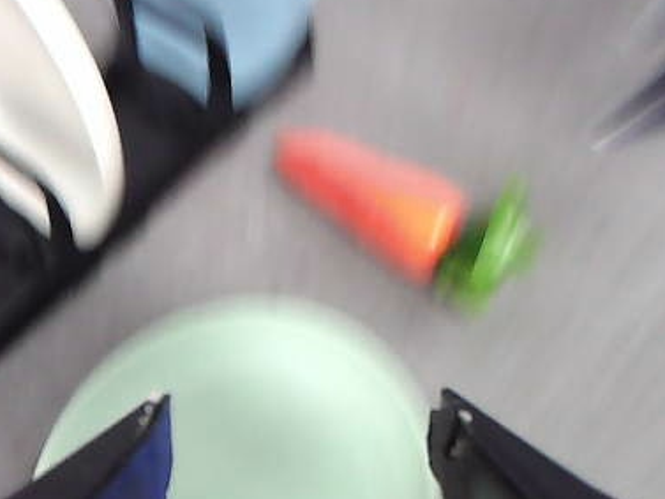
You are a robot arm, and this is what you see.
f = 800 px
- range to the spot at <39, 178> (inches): 17.3
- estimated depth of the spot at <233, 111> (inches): 20.6
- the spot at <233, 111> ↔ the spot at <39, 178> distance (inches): 5.5
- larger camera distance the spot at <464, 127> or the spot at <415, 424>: spot at <464, 127>
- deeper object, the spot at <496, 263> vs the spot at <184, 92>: spot at <184, 92>
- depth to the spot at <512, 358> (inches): 16.7
